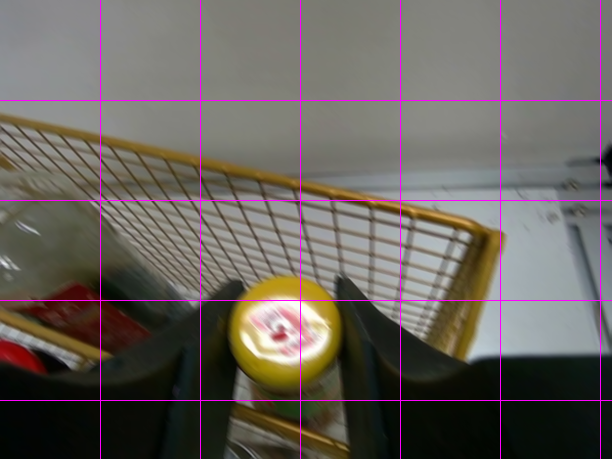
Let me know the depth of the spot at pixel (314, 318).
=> 117 mm
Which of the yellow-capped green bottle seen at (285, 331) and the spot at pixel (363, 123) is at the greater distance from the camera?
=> the spot at pixel (363, 123)
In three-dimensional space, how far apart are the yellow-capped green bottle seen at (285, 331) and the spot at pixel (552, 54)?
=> 325 mm
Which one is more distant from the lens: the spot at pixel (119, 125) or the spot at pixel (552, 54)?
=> the spot at pixel (119, 125)
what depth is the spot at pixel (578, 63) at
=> 319 mm
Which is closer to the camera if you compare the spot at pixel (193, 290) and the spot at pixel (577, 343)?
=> the spot at pixel (577, 343)
